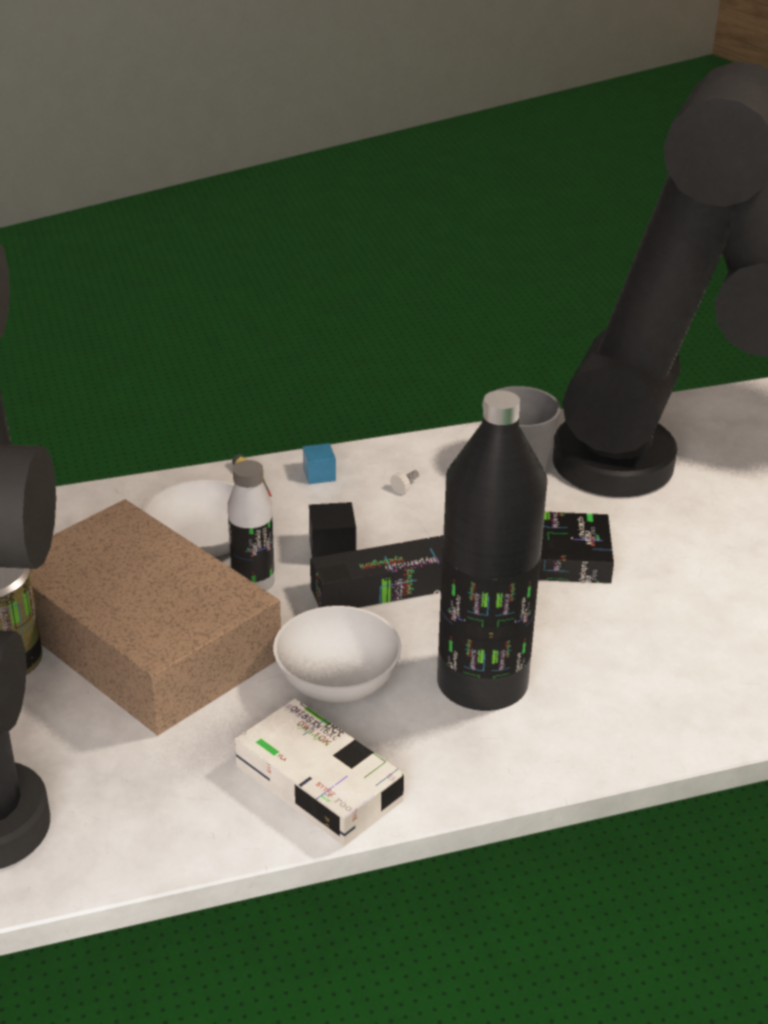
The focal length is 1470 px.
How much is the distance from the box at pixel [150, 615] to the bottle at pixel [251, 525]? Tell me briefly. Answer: About 0.15 m apart.
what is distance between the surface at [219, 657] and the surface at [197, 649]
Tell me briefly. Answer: Roughly 0.03 m.
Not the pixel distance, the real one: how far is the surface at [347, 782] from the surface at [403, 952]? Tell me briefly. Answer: 0.77 m
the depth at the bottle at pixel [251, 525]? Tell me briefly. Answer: Maybe 1.46 m.
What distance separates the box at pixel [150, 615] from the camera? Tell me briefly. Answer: 1.36 m from the camera.
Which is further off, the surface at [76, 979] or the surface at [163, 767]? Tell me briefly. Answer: The surface at [76, 979].
